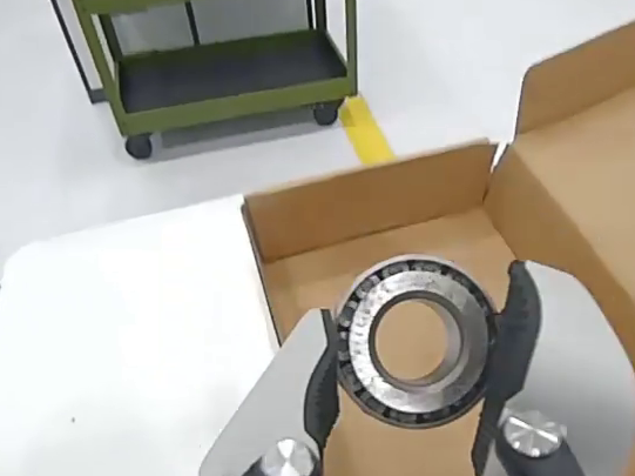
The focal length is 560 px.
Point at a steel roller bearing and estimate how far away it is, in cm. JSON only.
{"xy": [446, 393], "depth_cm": 12.5}
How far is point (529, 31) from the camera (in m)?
1.74
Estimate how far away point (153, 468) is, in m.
0.36
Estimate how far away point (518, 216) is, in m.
0.44
